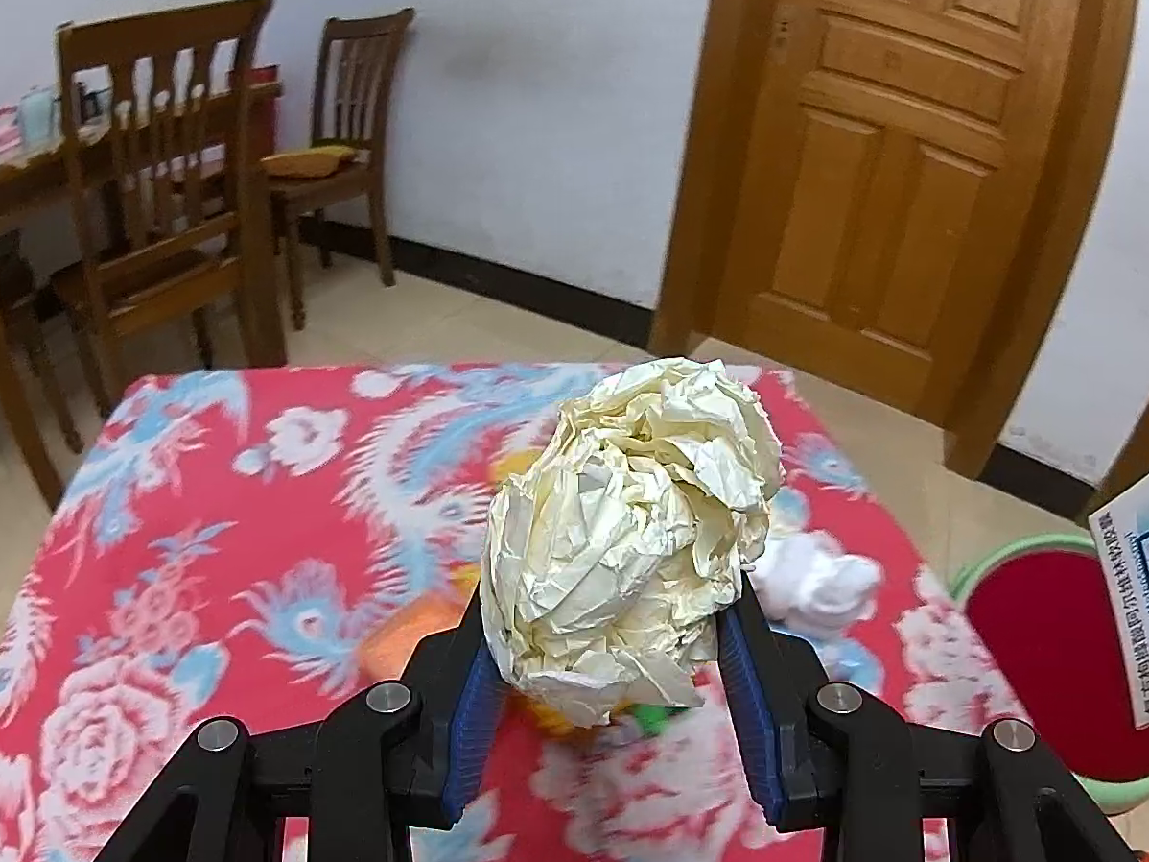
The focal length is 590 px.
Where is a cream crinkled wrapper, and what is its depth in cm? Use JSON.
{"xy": [615, 547], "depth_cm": 9.3}
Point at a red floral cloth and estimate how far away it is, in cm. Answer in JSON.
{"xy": [242, 526], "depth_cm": 28.9}
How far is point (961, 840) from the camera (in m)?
0.06
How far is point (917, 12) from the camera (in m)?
1.07
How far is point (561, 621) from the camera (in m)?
0.09
